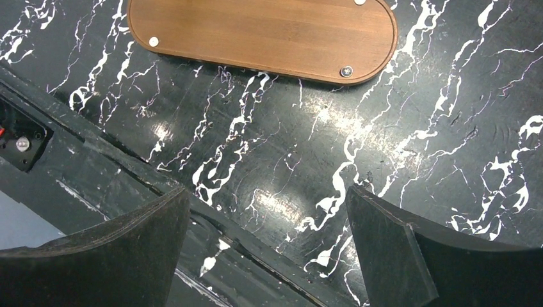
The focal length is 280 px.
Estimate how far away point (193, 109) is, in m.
0.34
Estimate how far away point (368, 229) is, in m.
0.12
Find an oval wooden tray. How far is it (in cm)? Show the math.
Pixel: (300, 38)
Opposite edges: (138, 42), (396, 42)
Span in pixels = 396 - 138 = 258 px
Actual span ≈ 28.7 cm
Depth = focal length · actual span / span in pixels = 280 · 28.7 / 258 = 31.1 cm
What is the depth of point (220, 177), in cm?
33.6
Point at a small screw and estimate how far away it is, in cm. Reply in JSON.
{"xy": [346, 73], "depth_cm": 28.7}
